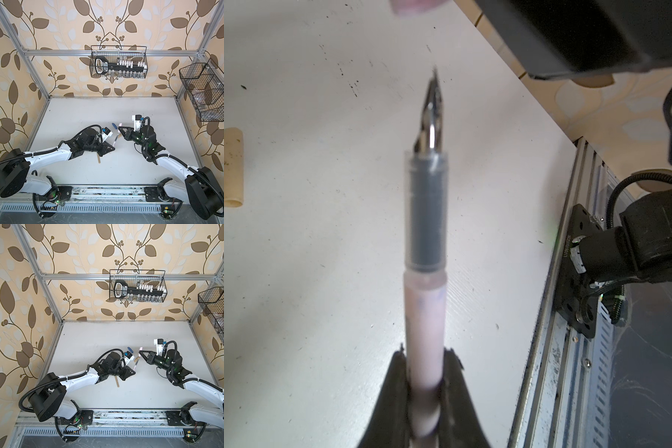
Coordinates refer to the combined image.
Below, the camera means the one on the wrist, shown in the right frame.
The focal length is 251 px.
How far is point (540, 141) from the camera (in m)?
0.444
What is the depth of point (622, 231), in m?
0.320
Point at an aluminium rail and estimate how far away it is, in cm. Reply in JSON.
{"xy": [555, 349], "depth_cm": 29.1}
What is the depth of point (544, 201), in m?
0.388
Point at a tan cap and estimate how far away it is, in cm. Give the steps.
Position in the image: (228, 168)
Edge pixels: (228, 128), (228, 207)
Span in pixels = 207 − 128 = 79 px
Actual span ≈ 5.8 cm
Depth = focal length × actual span ÷ span in pixels = 251 × 5.8 ÷ 79 = 18.4 cm
